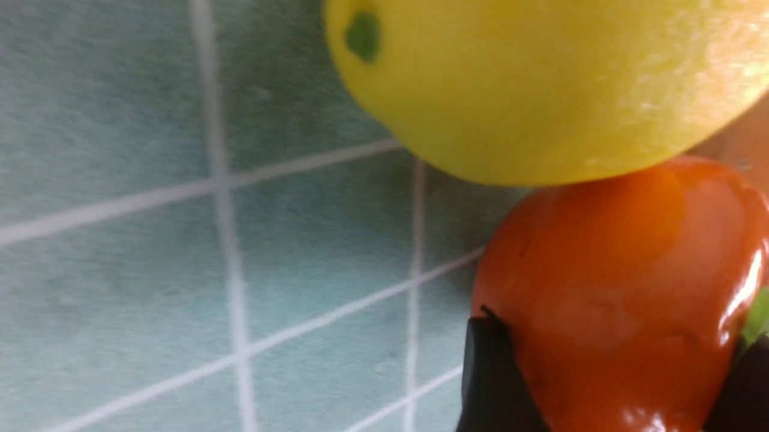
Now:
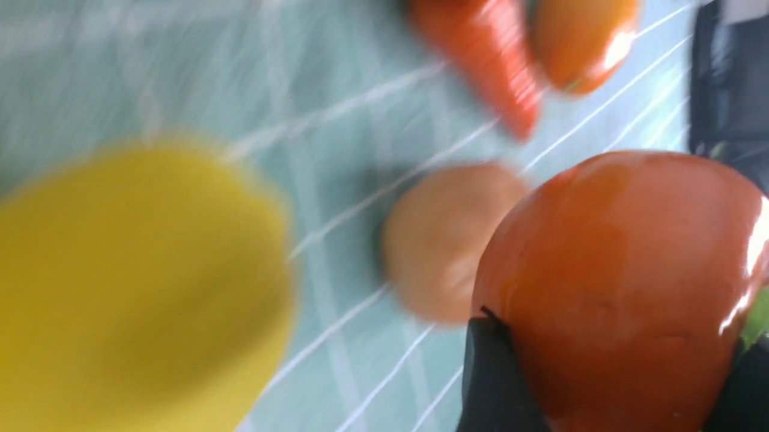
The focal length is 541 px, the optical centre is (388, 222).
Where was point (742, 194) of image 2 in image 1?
moved
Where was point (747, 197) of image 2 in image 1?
moved
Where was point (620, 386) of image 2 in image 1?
moved
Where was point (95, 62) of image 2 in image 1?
out of view
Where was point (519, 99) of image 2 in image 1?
out of view
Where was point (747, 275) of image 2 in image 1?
moved
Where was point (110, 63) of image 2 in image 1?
out of view
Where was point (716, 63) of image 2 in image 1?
out of view
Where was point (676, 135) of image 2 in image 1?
out of view
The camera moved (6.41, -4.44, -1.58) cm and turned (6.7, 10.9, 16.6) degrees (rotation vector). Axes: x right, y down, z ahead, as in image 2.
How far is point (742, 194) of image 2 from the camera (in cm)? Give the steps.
Same point in image 1: it moved, so can't triangulate
Depth by eye: about 9.8 cm
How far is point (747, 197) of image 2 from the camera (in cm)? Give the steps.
Same point in image 1: it moved, so can't triangulate
Depth by eye: about 9.8 cm
